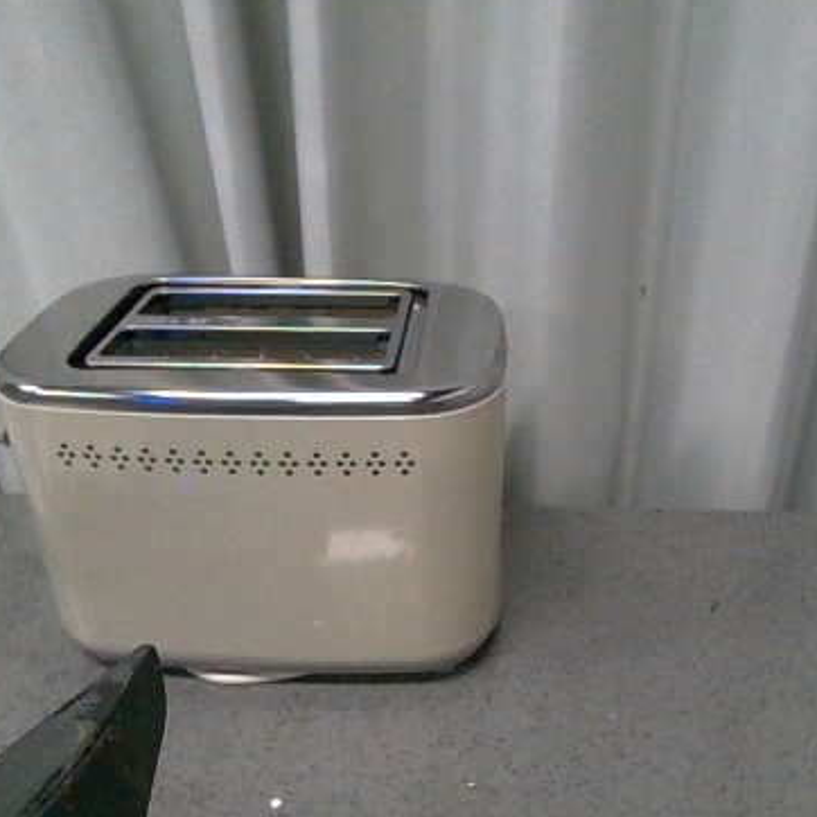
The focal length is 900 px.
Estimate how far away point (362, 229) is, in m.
0.598
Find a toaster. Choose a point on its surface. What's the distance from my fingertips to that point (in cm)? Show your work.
Where the fingertips would meet: at (511, 671), depth ≈ 10.0 cm
Toaster: at (258, 479), depth ≈ 42.1 cm
Ahead = object depth − fingertip depth = 42.1 − 10.0 = 32.1 cm
Right of the fingertips ≈ -9.3 cm
Down from the fingertips ≈ -1.8 cm
Distance = √(ahead² + right² + down²) = √(32.1² + (-9.3)² + (-1.8)²) = 33.5 cm
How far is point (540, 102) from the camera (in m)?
0.529
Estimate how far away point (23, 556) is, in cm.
60.7
